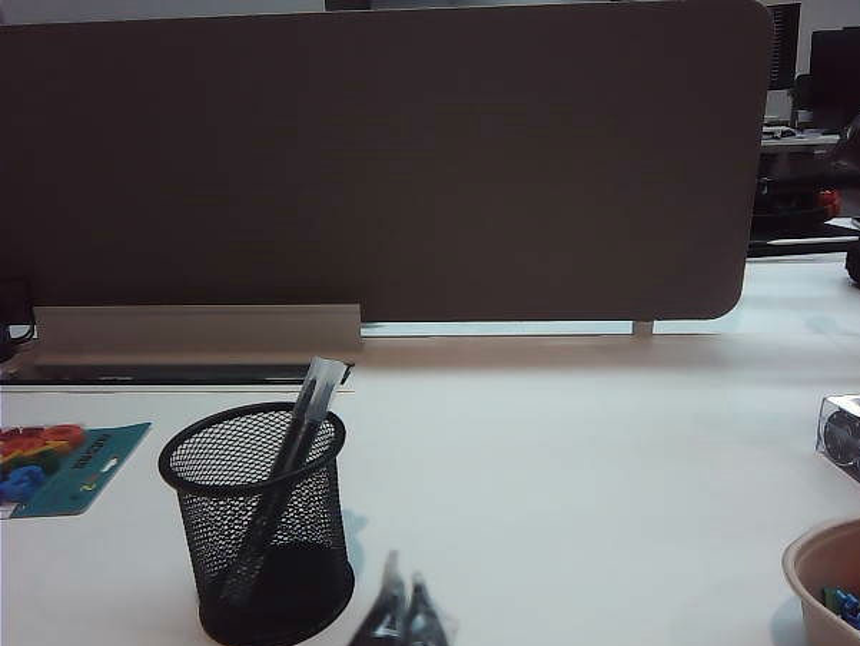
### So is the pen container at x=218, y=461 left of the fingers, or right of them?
left

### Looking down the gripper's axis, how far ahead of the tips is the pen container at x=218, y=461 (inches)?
8.4

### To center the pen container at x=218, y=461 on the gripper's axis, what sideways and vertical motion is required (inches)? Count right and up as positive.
(-5.3, -6.6)

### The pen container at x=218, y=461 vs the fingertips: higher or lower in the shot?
higher

